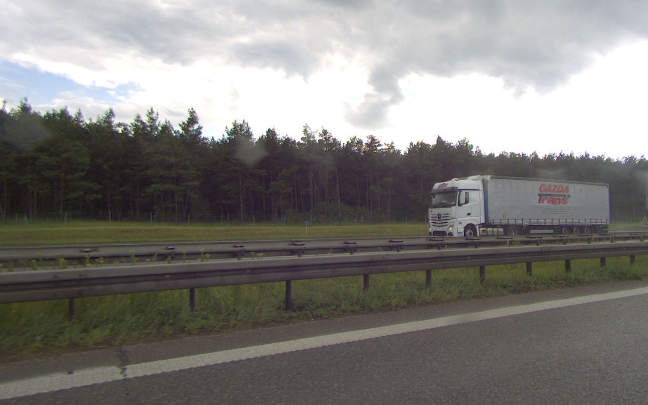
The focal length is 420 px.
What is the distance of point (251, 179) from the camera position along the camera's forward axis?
165ft

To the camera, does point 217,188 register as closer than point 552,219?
No

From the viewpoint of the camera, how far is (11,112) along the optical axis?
4894 cm

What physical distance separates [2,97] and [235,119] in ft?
94.8

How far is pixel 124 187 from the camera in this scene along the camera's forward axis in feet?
159

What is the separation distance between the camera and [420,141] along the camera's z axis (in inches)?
2448

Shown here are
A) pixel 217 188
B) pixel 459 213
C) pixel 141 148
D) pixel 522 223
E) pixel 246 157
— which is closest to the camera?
pixel 459 213

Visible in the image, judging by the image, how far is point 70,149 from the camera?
4254 cm

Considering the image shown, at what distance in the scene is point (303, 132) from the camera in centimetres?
5508

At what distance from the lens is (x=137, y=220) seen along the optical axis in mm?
42460

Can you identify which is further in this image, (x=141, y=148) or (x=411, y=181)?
(x=411, y=181)

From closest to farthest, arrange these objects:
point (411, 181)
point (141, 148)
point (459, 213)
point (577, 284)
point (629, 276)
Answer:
point (577, 284) < point (629, 276) < point (459, 213) < point (141, 148) < point (411, 181)

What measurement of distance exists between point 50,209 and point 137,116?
14.7 metres

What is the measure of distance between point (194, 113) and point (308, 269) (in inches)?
2079

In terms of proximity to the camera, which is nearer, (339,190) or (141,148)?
(141,148)

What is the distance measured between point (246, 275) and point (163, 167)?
145ft

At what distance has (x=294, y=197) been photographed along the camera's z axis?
58.9m

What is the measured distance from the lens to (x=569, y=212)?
98.2 ft

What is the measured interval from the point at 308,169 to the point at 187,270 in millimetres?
49395

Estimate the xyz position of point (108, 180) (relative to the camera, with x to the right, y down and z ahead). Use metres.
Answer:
(-23.93, -2.35, 48.59)

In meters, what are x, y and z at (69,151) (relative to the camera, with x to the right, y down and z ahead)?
(-24.63, -4.81, 42.71)

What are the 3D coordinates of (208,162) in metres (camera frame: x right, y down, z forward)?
(-14.82, -5.01, 55.57)

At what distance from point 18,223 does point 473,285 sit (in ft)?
141
